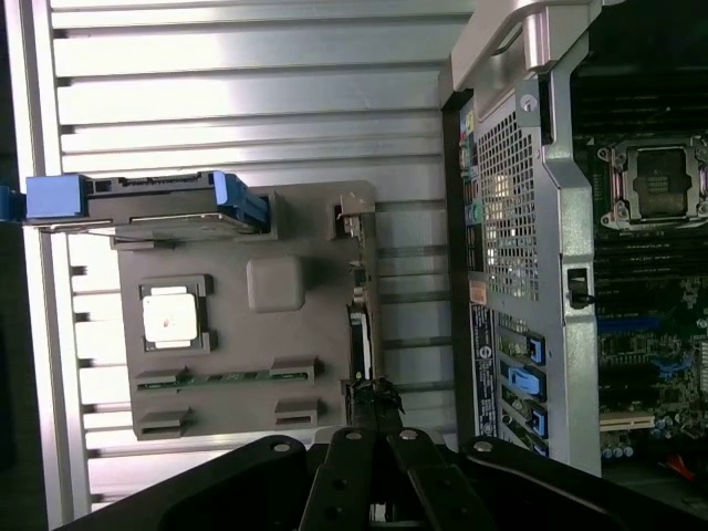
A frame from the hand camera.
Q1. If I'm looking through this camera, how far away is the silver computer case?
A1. 24.3 cm

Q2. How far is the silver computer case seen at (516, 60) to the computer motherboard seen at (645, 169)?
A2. 19.5 cm

